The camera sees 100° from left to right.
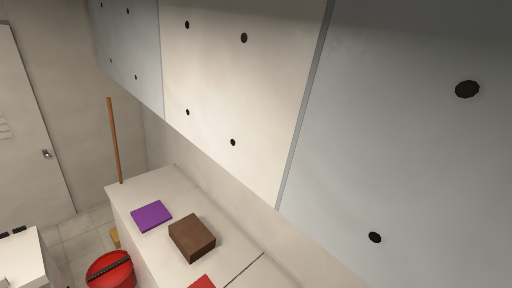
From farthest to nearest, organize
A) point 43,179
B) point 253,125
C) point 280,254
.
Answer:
point 43,179
point 280,254
point 253,125

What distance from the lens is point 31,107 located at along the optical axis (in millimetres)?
2076

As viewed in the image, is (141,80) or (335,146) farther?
(141,80)

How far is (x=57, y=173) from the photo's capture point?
2.46m

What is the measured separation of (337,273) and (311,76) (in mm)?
1174

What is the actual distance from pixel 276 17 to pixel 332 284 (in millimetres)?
1449

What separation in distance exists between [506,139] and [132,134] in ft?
10.84

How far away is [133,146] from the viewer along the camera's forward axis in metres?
3.01

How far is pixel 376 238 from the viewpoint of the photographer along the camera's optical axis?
2.068 ft

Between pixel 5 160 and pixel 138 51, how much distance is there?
191.0cm

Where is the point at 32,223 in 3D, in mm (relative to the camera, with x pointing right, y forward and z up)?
(-2588, 2507, -921)

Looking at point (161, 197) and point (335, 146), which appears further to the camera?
point (161, 197)

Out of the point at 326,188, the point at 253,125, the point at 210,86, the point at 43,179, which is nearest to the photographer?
the point at 326,188

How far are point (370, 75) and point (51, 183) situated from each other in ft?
10.85

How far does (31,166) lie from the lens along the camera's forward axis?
227.2 cm

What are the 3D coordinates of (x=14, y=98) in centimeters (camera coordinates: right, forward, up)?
(-219.8, 197.1, 41.4)

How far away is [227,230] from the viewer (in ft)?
6.02

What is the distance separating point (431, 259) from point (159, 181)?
221.8 centimetres

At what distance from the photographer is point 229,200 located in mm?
1897

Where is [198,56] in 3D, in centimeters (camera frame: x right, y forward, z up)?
(-27.2, 102.3, 41.3)

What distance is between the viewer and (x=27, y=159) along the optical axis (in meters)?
2.22

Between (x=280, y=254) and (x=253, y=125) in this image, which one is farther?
(x=280, y=254)

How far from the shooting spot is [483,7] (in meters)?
0.38
